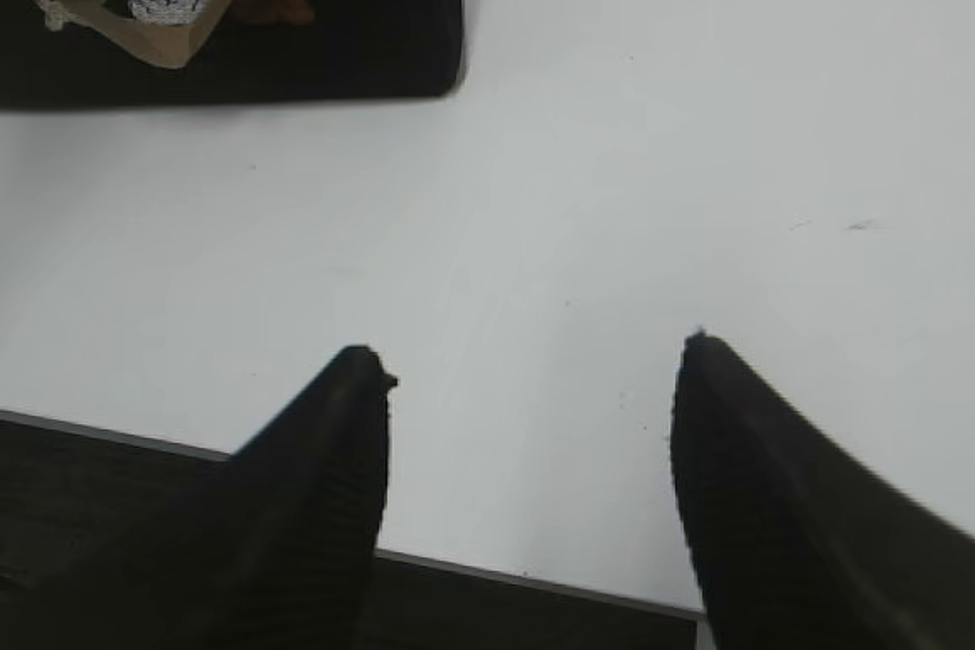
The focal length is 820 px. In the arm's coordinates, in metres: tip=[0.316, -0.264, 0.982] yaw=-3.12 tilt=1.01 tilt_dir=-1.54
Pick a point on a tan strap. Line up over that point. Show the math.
Tan strap: at (170, 32)
Spot straight below the gripper: (532, 639)
Offset right in the image ≈ -0.165 m
Offset up in the image ≈ 0.251 m
Image right, in the arm's axes = (cos(yaw), sin(yaw)) = (cos(-3.12), sin(-3.12)) = (-1.000, -0.022)
Image up, in the arm's axes = (-sin(yaw), cos(yaw)) = (0.022, -1.000)
Move = offset right · image right + offset up · image up = -0.165 · (-1.000, -0.022) + 0.251 · (0.022, -1.000) = (0.171, -0.247) m
New position = tip + move = (0.316, -0.264) + (0.171, -0.247) = (0.487, -0.511) m
Distance to move = √(0.171² + (-0.247)²) = 0.300 m
Lined up to begin with (within 0.02 m)? 0.300 ≥ 0.02, so no
